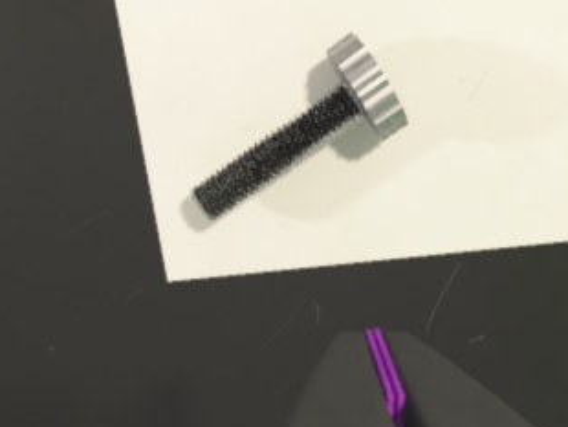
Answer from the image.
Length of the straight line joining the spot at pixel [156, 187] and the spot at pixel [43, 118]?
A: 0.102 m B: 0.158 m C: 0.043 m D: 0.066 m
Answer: D
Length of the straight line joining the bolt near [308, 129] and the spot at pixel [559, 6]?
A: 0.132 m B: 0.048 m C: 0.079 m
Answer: A
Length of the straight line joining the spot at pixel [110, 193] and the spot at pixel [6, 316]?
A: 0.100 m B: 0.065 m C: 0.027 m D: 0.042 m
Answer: A
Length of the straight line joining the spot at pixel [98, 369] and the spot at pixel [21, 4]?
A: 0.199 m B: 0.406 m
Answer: A
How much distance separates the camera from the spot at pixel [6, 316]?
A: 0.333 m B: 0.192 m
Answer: A
